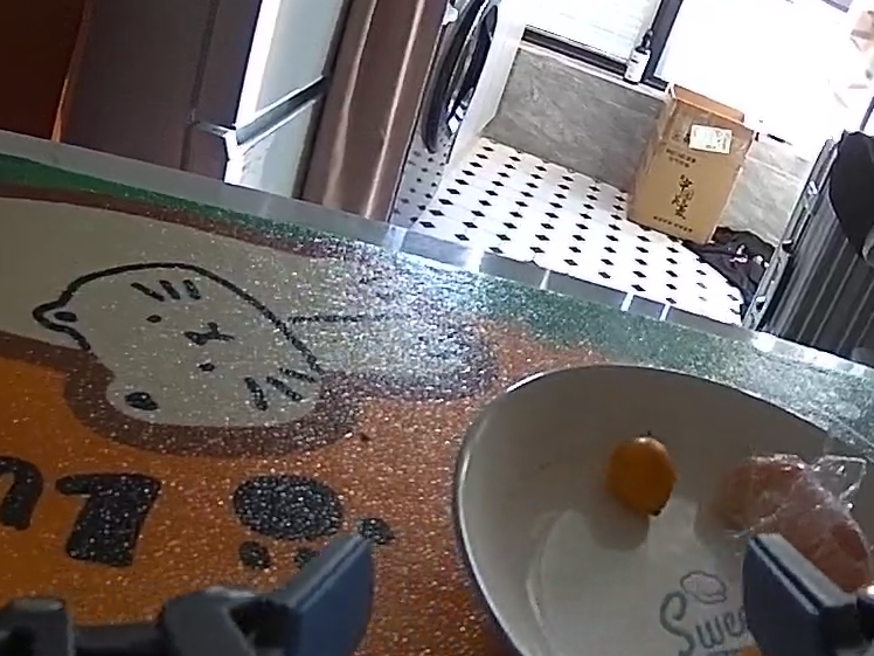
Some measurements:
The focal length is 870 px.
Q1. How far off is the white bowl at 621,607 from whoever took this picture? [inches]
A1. 10.8 inches.

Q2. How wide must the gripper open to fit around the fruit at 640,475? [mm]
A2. 26 millimetres.

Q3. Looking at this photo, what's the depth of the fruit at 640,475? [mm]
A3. 315 millimetres.

